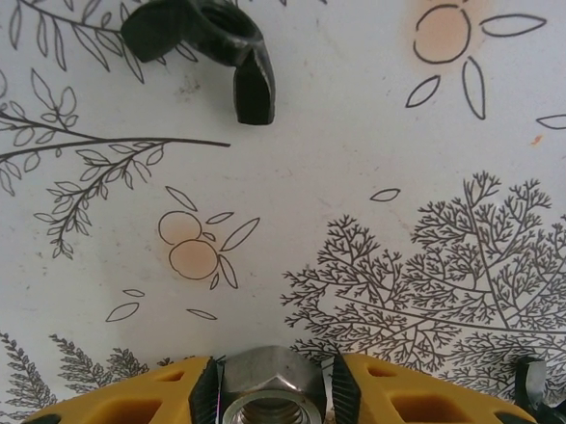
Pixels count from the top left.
If the true camera distance of the black wing nut at (216, 43) were mistakenly recorded as the distance of the silver hex nut at (272, 410), would the recorded value for the silver hex nut at (272, 410) be too high or too low?
too low

If the arm drove the camera straight at either of the silver hex nut at (272, 410) or the black wing nut at (216, 43) at the same speed, which would leave more time to stop before impact?
the silver hex nut

